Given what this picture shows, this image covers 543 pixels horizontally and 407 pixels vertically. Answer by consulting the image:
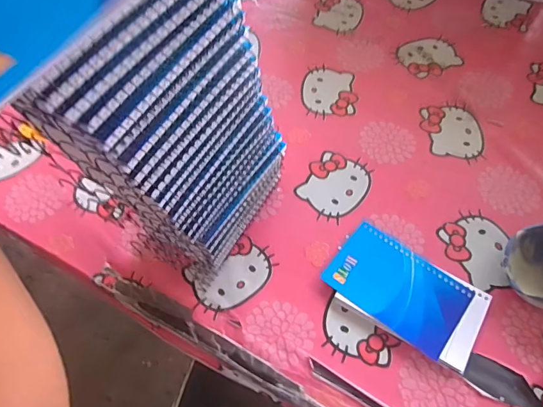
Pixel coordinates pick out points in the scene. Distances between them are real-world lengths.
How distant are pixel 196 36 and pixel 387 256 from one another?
0.905 ft

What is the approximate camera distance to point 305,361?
365 millimetres

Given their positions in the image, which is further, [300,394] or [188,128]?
[300,394]

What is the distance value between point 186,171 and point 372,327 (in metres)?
0.230

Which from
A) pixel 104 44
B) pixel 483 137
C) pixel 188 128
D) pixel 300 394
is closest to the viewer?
pixel 104 44

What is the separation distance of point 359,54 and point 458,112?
159 millimetres

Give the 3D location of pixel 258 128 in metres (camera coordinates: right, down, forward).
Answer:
(-0.011, -0.064, 0.345)

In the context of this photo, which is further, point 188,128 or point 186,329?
point 186,329

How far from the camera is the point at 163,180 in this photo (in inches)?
10.53

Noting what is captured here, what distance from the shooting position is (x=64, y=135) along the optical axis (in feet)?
0.669

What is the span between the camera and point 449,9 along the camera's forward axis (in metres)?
0.580

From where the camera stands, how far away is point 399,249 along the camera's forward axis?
40.2 centimetres

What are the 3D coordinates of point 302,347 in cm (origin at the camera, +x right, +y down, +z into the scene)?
(3.0, 13.4, 37.1)

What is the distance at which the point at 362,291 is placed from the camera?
0.388m

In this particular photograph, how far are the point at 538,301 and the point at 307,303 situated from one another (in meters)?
0.217

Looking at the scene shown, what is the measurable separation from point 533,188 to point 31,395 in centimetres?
49.5

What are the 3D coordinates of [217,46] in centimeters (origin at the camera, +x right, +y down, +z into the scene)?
(-3.4, -10.2, 26.0)

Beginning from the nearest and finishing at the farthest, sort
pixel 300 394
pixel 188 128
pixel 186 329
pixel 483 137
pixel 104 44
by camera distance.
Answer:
1. pixel 104 44
2. pixel 188 128
3. pixel 300 394
4. pixel 186 329
5. pixel 483 137

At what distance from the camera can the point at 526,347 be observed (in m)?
0.355

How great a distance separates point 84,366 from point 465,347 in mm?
1053

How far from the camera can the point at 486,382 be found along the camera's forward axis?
344mm

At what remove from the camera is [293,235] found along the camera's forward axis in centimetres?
42.9
